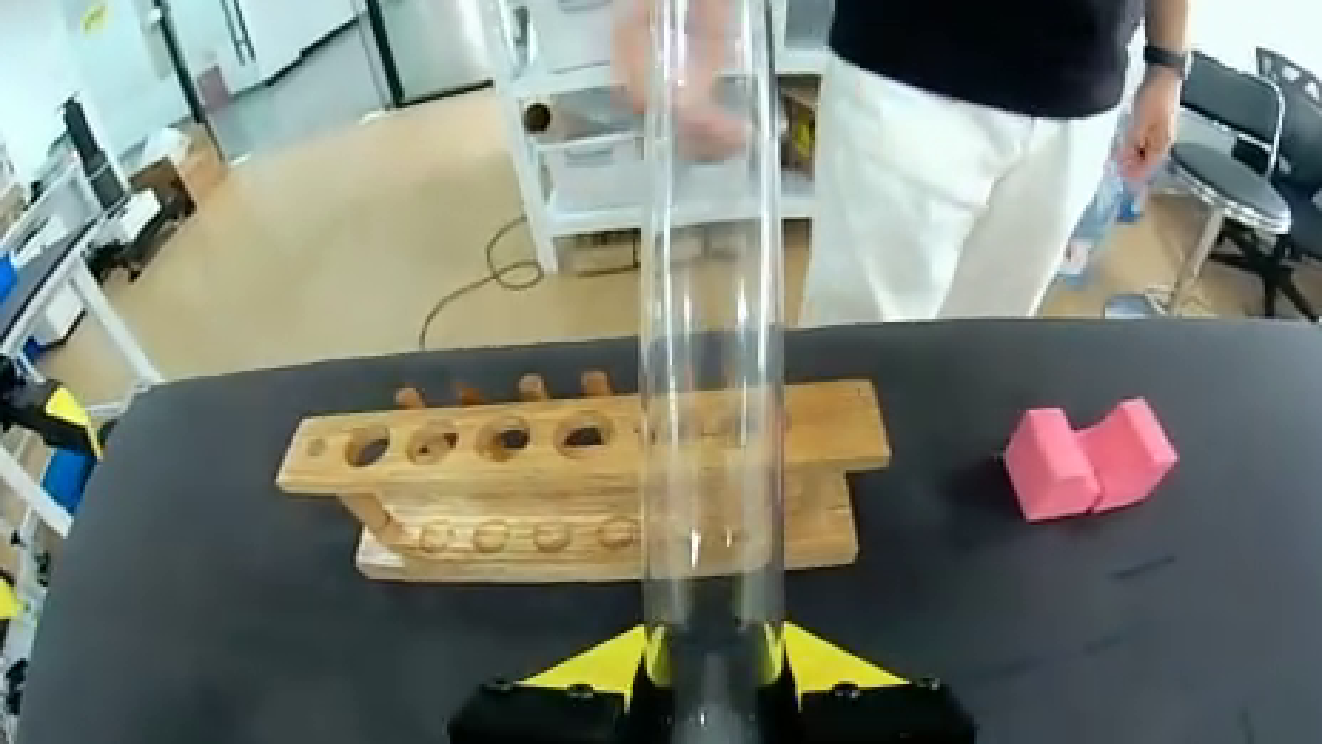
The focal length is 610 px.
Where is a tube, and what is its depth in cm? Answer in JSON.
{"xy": [716, 203], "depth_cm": 9.4}
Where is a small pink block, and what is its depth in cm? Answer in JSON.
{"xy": [1044, 460], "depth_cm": 25.4}
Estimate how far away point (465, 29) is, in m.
2.497
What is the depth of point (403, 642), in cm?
23.8
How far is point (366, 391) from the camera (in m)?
0.336
